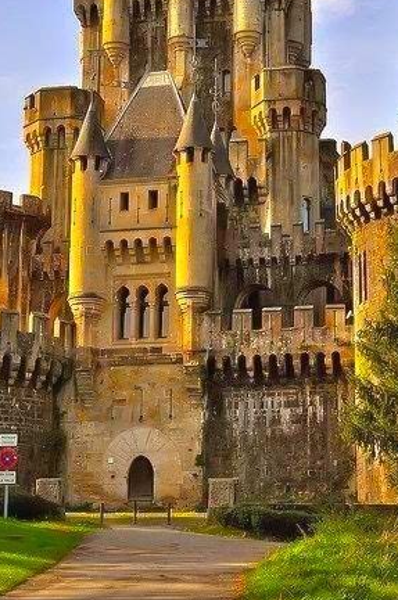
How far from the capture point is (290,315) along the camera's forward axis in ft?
188

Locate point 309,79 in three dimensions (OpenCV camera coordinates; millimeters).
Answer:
(6320, -12550, 69097)

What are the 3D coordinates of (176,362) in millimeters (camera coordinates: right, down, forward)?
(-967, 2713, 53238)

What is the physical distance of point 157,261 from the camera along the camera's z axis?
56.1m

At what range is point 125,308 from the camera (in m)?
55.9

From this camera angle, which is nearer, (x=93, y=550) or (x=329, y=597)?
(x=329, y=597)

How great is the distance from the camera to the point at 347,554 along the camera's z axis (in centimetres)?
2323

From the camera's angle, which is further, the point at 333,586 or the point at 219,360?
the point at 219,360

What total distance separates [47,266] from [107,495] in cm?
1917

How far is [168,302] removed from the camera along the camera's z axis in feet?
183

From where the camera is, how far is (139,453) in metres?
52.4

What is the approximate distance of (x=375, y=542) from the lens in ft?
82.8

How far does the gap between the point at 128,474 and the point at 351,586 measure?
33.7 m

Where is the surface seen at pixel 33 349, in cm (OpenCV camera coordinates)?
(-709, 214, 5240)

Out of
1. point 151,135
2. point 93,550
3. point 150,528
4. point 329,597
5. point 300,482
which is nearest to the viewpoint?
point 329,597

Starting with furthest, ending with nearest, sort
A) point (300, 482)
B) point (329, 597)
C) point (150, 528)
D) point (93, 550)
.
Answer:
1. point (300, 482)
2. point (150, 528)
3. point (93, 550)
4. point (329, 597)

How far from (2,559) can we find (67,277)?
41588mm

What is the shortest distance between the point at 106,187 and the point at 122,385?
9.65m

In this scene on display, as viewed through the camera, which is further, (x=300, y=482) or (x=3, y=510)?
(x=300, y=482)

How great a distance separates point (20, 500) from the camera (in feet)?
139

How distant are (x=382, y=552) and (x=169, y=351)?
30.5 metres

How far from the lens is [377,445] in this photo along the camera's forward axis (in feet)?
106

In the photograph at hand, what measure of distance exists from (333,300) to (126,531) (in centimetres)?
2239
